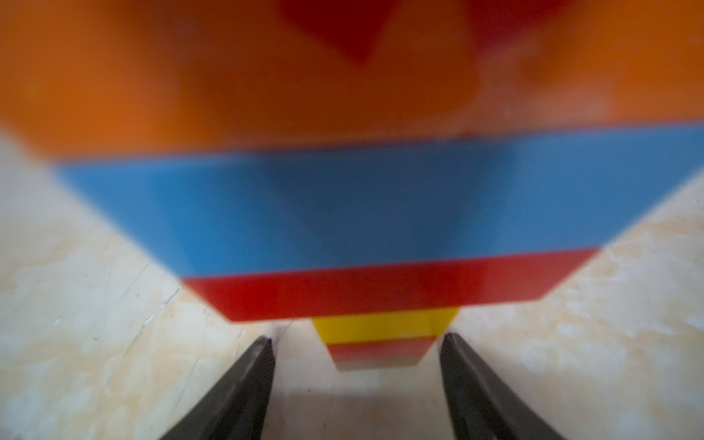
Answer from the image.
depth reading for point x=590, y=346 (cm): 10.1
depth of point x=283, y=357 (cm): 10.2
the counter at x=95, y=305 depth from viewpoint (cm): 11.6
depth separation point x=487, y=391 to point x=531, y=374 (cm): 2.7
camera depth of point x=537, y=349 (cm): 10.1
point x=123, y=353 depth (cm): 10.5
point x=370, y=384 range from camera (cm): 9.7
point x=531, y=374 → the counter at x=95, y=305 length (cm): 19.4
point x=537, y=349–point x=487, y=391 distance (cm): 4.9
